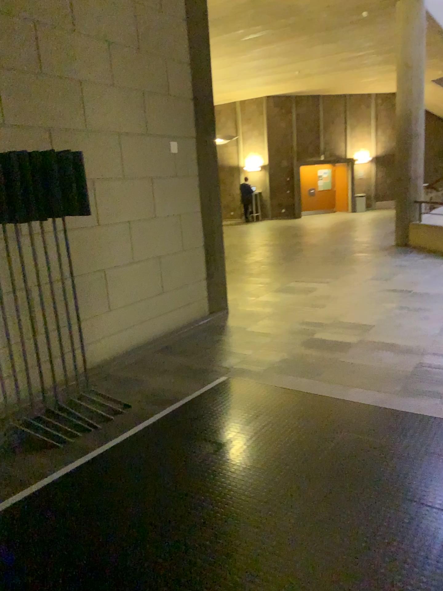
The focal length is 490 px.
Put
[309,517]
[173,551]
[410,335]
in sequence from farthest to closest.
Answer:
[410,335] > [309,517] > [173,551]

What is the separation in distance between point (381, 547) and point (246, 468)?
2.59ft

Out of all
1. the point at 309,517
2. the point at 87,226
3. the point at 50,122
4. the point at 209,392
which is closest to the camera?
the point at 309,517

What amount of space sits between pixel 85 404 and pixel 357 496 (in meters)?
2.07

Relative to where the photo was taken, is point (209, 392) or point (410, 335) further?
point (410, 335)

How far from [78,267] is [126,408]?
136 cm

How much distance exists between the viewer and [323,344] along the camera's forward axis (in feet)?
15.0

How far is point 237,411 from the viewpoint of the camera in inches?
128

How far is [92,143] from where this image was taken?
167 inches

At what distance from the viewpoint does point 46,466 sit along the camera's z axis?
2.81m

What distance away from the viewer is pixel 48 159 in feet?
9.58

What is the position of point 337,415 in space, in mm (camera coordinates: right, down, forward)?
(743, 807, 3123)

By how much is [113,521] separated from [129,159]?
341 centimetres

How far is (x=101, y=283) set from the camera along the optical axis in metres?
4.45

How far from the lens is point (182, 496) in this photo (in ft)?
7.62

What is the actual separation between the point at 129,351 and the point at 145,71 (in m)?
2.74

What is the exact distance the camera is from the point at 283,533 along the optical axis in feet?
6.66

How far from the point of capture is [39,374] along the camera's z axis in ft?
10.9

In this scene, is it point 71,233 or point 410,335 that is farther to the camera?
point 410,335

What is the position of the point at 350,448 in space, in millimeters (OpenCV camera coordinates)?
(719, 877, 2701)

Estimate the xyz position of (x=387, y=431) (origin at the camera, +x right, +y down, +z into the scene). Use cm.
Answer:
(98, 84, 288)

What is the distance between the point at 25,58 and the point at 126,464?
118 inches

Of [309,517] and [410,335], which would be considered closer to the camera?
[309,517]
